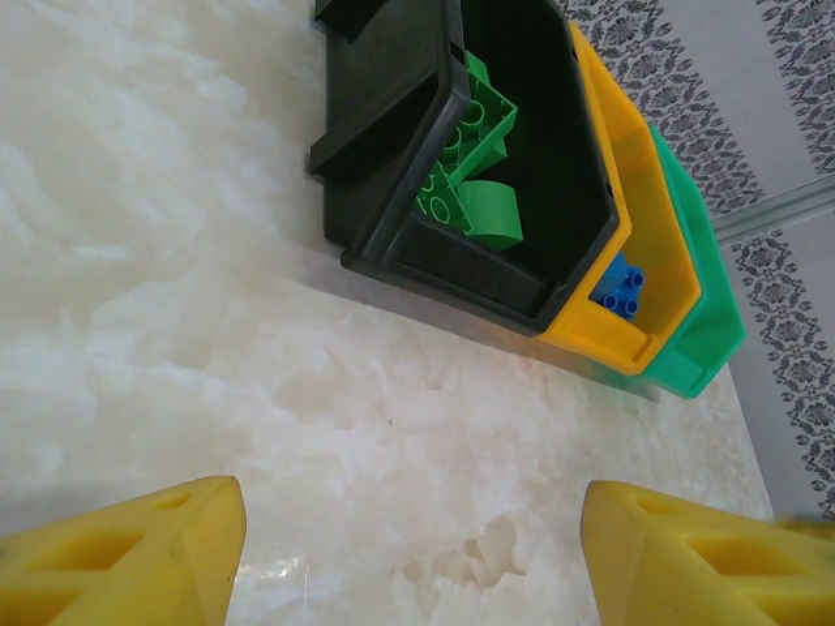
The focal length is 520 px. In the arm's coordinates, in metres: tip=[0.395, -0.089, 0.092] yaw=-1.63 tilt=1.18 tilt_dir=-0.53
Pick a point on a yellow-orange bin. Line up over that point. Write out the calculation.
Yellow-orange bin: at (639, 249)
Going straight down, the gripper lands at: (206, 535)
Error right in the image ≈ 0.231 m
Error up in the image ≈ 0.190 m
Image right, in the arm's axes = (cos(yaw), sin(yaw)) = (cos(-1.63), sin(-1.63)) = (-0.059, -0.998)
Image up, in the arm's axes = (-sin(yaw), cos(yaw)) = (0.998, -0.059)
Move = error right × image right + error up × image up = 0.231 × (-0.059, -0.998) + 0.190 × (0.998, -0.059) = (0.176, -0.242) m
New position = tip + move = (0.395, -0.089) + (0.176, -0.242) = (0.571, -0.331) m
Length of the move = √(0.176² + (-0.242)²) = 0.299 m
Lined up before the move (within 0.02 m)? 0.299 ≥ 0.02, so no
